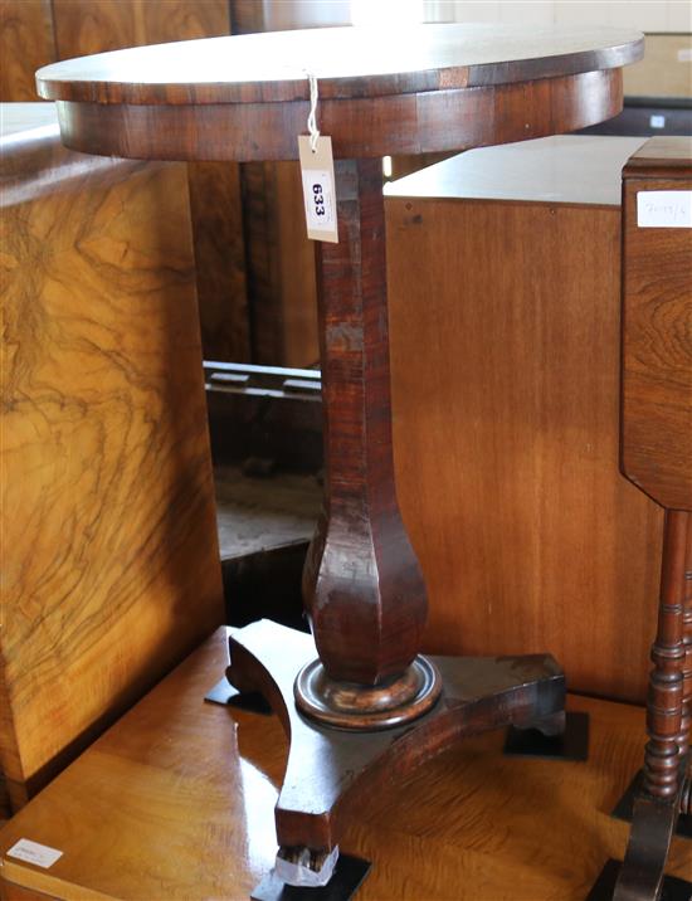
Determine whether the dark wooden table at pixel 359,516 is narrower than 0.3 m.
Options: No | Yes
Answer:
No
Is the string tag tie more than 0.01 m in width?
Options: Yes | No
Answer:
Yes
hmm, the string tag tie or the carved pedestal support at pixel 365,587, which one is actually larger
Options: the string tag tie | the carved pedestal support
Answer:
the carved pedestal support
What size is the dark wooden table at pixel 359,516 along its longest edge?
Options: 0.39 m | 0.69 m
Answer:
0.69 m
